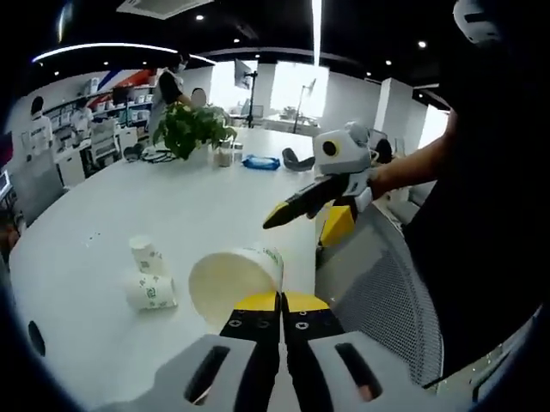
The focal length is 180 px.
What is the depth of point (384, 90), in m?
3.618
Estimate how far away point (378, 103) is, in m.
4.253
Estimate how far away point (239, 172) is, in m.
0.783
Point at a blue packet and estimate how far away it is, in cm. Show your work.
Position in the image: (253, 162)
Endpoints: (242, 160), (279, 165)
Span in the image = sqrt((279 - 242)^2 + (165 - 160)^2) = 37 px
Physical span ≈ 17.8 cm
Distance from the camera = focal length * physical span / span in the image = 180 * 17.8 / 37 = 86.6 cm
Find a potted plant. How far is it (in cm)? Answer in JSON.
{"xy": [186, 129], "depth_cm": 62.7}
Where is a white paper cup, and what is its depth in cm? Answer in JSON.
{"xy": [148, 291], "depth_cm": 21.1}
